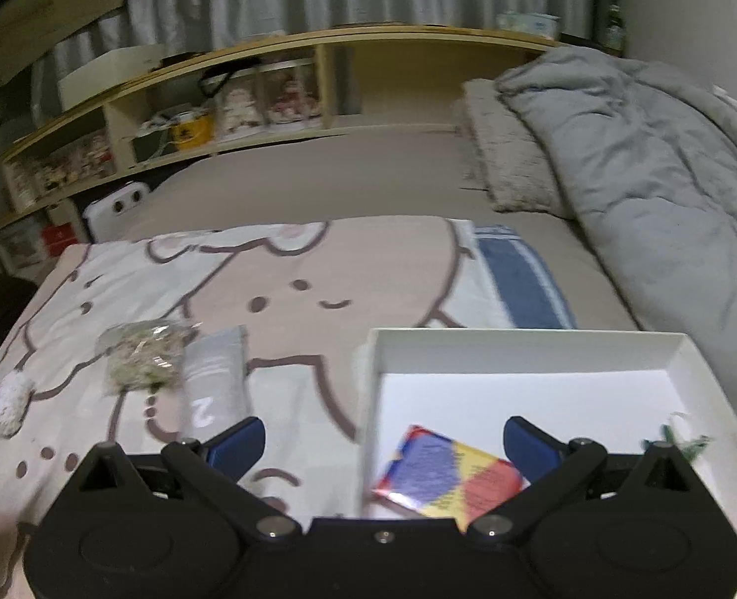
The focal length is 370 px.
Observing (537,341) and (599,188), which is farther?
(599,188)

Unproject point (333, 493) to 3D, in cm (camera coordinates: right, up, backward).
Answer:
(-2.6, -13.7, -23.7)

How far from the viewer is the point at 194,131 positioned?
98.2 cm

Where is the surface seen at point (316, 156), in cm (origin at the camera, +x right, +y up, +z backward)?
(-12.4, 33.7, -82.3)

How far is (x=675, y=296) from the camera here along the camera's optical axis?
0.971 ft

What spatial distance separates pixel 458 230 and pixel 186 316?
1.184ft

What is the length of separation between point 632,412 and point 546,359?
0.335ft

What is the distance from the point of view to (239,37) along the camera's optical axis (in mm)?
987

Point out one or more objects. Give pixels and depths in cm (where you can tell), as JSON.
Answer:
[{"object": "grey pouch", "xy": [215, 381], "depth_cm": 29.9}, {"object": "shallow white box", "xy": [528, 339], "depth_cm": 28.3}, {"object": "white ball", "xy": [12, 404]}, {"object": "flat colourful packet", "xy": [446, 472], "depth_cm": 21.7}, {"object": "straw bag", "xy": [144, 354], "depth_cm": 31.1}, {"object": "grey duvet", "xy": [652, 182], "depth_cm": 39.2}]

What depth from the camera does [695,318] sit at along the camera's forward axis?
0.869ft

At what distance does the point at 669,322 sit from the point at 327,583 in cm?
41.4

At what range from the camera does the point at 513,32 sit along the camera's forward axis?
0.820m

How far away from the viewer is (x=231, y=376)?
12.12 inches

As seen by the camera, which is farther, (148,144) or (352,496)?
(148,144)

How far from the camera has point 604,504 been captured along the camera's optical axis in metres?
0.050

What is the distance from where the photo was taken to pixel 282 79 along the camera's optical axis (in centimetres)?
93.7

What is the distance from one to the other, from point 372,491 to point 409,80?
119.6 cm

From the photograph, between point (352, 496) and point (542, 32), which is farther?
point (542, 32)
